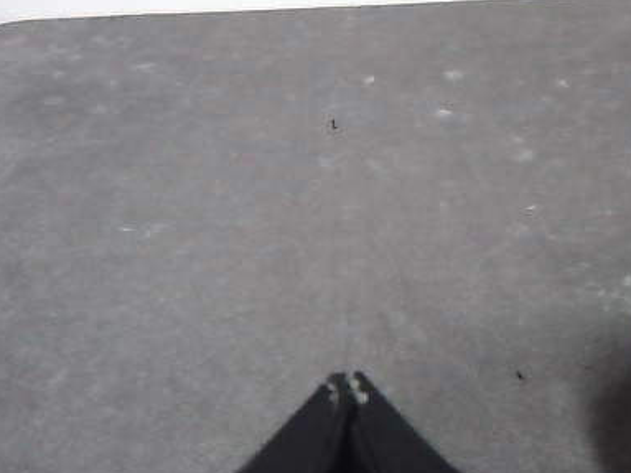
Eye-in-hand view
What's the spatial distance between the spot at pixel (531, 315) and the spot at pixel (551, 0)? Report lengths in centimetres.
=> 52.1 cm
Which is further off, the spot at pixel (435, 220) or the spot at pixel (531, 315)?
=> the spot at pixel (435, 220)
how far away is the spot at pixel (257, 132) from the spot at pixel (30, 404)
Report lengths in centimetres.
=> 26.9 cm
